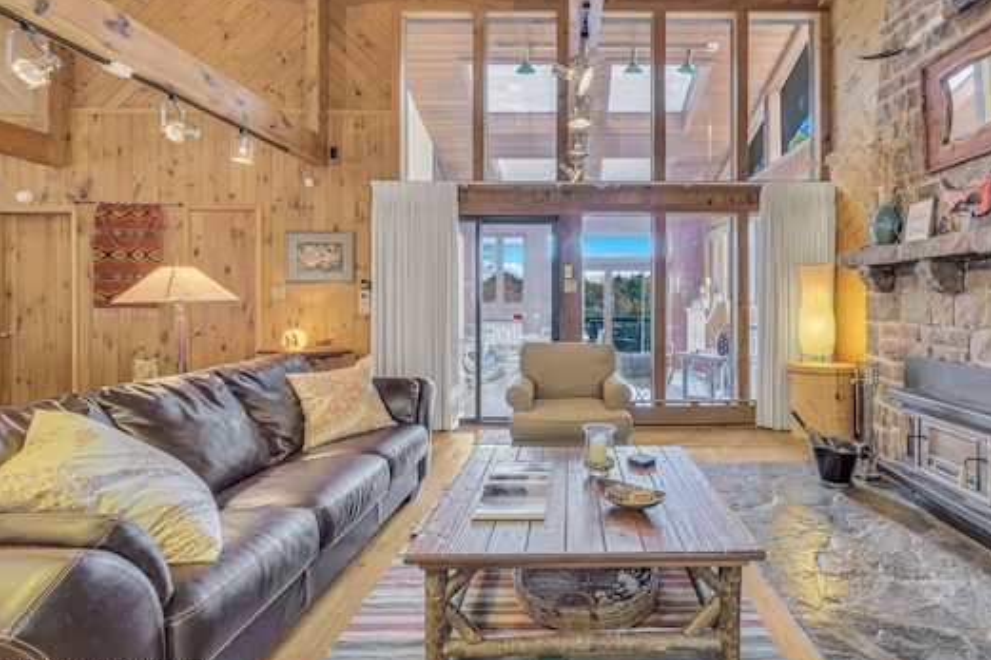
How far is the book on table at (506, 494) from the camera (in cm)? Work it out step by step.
Edge pixels: (479, 493), (548, 493)
Real size ≈ 27.3 cm
Apparent size = 548 − 479 = 69 px
Focal length ≈ 550 px
Depth = focal length × real size / apparent size = 550 × 27.3 / 69 = 217.6 cm
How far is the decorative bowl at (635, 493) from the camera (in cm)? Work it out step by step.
Edge pixels: (596, 484), (664, 499)
Real size ≈ 25.8 cm
Apparent size = √((664 − 596)² + (499 − 484)²) = 70 px
Depth = focal length × real size / apparent size = 550 × 25.8 / 70 = 202.7 cm
